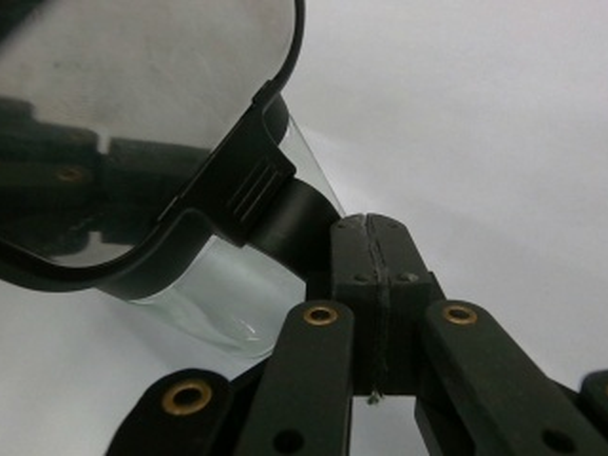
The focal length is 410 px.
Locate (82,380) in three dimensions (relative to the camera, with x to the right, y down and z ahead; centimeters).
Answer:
(-9.6, 6.7, 18.6)

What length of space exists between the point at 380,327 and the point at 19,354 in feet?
0.678

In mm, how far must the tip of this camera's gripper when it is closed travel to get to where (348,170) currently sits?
86

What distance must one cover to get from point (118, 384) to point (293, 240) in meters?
0.133

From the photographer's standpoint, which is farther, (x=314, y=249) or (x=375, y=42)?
(x=375, y=42)

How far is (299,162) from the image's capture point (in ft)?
0.674

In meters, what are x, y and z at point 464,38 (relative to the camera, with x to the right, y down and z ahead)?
(0.083, -0.098, 0.207)

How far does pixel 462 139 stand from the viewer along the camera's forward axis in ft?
0.576

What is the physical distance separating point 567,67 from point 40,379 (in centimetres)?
27.6

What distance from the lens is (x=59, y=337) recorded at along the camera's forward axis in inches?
8.09

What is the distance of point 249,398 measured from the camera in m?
0.062

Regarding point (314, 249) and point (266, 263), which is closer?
point (314, 249)

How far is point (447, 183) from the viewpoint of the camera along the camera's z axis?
16.7 cm

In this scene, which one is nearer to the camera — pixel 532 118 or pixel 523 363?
pixel 523 363

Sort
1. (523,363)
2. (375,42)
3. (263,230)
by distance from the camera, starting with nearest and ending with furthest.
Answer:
1. (523,363)
2. (263,230)
3. (375,42)

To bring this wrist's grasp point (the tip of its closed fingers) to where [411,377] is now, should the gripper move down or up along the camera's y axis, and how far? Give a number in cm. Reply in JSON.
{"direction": "down", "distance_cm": 2.2}

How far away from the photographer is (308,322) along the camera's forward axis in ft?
0.226

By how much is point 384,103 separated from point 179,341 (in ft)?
0.480

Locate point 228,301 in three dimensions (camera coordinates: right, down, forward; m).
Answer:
(-0.031, 0.031, 0.179)

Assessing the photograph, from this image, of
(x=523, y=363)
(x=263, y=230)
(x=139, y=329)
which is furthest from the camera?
(x=139, y=329)

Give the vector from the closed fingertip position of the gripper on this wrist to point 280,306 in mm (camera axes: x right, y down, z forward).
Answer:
(-26, 26, 57)

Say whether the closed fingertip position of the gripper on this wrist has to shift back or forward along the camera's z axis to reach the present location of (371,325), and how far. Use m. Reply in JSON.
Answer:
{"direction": "back", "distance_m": 0.035}

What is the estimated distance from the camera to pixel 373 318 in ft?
0.252

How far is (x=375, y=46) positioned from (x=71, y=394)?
229 mm

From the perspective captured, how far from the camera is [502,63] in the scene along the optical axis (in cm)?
18.9

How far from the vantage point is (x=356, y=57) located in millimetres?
231
